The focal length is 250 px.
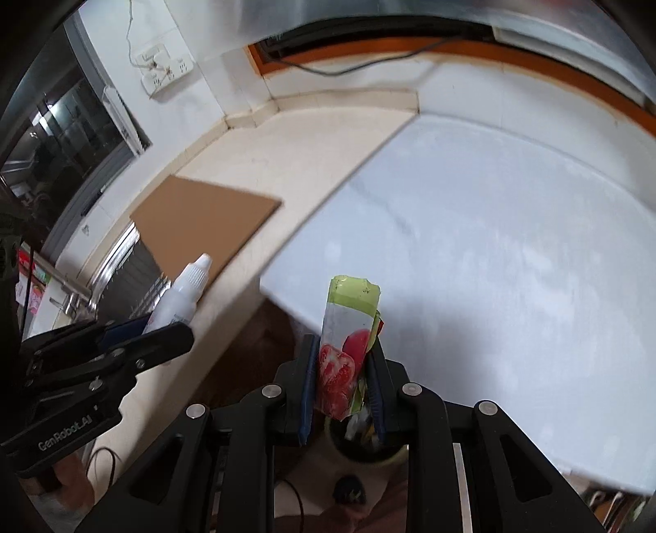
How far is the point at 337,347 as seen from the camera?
0.10 metres

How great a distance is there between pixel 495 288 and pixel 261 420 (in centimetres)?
22.8

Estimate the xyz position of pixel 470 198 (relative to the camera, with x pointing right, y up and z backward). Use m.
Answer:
(0.169, 0.104, -0.263)

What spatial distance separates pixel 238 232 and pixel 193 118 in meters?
0.64

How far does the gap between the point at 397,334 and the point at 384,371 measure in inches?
4.70

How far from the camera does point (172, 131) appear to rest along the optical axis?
552 mm

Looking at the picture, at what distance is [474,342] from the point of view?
7.25 inches

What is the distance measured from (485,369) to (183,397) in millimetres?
310

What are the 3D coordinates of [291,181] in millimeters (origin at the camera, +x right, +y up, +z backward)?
(-59, 141, -326)

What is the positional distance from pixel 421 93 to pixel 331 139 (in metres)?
0.20

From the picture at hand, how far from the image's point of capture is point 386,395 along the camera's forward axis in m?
0.07

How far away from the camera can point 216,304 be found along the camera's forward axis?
0.24 metres

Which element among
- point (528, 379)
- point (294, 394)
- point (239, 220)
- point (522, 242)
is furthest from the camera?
point (239, 220)

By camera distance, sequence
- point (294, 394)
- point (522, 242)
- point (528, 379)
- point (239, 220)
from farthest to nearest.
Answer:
point (239, 220) > point (522, 242) > point (528, 379) > point (294, 394)

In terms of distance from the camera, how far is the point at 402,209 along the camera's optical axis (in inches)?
10.58

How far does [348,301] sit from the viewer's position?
0.311ft

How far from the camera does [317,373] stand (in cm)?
9.8

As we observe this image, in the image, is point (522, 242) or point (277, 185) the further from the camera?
point (277, 185)

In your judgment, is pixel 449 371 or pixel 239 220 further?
pixel 239 220

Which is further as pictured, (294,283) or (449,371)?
(294,283)

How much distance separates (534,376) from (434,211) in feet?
0.67

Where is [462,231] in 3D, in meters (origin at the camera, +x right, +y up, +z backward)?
(0.139, 0.055, -0.241)

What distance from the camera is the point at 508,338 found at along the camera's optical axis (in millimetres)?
178
